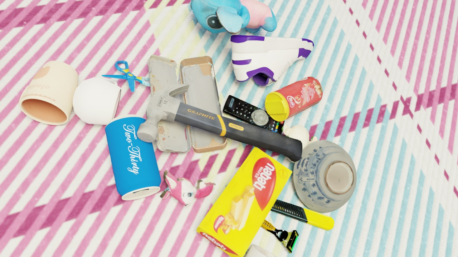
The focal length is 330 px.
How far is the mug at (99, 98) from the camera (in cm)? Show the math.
Edge pixels: (72, 101), (119, 101)
True span across the view ≈ 9.2 cm
Apparent span = 119 − 72 = 47 px
Depth = focal length × true span ÷ apparent span = 330 × 9.2 ÷ 47 = 64.6 cm
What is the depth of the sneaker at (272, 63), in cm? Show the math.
Edge pixels: (230, 41), (314, 45)
True span across the view ≈ 19.2 cm
Apparent span = √((314 − 230)² + (45 − 41)²) = 84 px
Depth = focal length × true span ÷ apparent span = 330 × 19.2 ÷ 84 = 75.4 cm
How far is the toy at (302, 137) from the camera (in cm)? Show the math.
Edge pixels: (284, 124), (309, 143)
True span across the view ≈ 6.8 cm
Apparent span = √((309 − 284)² + (143 − 124)²) = 31 px
Depth = focal length × true span ÷ apparent span = 330 × 6.8 ÷ 31 = 72.4 cm
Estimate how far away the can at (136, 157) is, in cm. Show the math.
Edge pixels: (123, 116), (142, 197)
True span across the view ≈ 15.6 cm
Apparent span = √((142 − 123)² + (197 − 116)²) = 83 px
Depth = focal length × true span ÷ apparent span = 330 × 15.6 ÷ 83 = 62.0 cm
